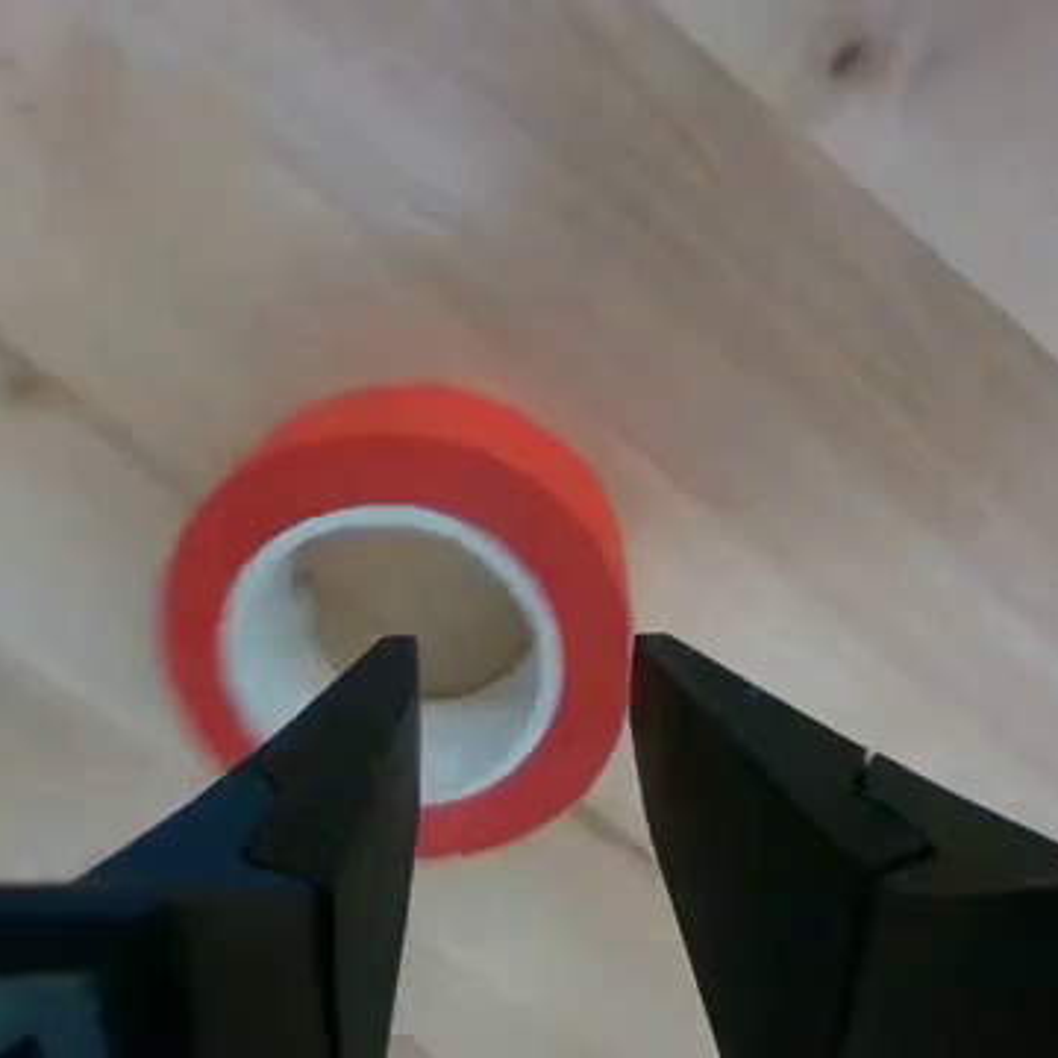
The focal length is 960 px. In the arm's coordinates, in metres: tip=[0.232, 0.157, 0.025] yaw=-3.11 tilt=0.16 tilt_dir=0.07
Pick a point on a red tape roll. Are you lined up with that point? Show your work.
Red tape roll: pixel (395, 612)
Spot straight below the gripper: (557, 642)
Offset right in the picture ≈ -0.026 m
Offset up in the picture ≈ -0.009 m (as if seen from straight overhead; perspective puts the point's pixel above the landing spot)
Picture right, in the arm's axes = (cos(yaw), sin(yaw)) = (cos(-3.11), sin(-3.11)) = (-1.000, -0.032)
Picture up, in the arm's axes = (-sin(yaw), cos(yaw)) = (0.032, -1.000)
Move = offset right × picture right + offset up × picture up = -0.026 × (-1.000, -0.032) + (-0.009) × (0.032, -1.000) = (0.026, 0.010) m
Goal = tip + move = (0.232, 0.157) + (0.026, 0.010) = (0.258, 0.167) m
Length of the move = √(0.026² + 0.010²) = 0.028 m
Lined up (within 0.02 m)? 0.028 ≥ 0.02, so no
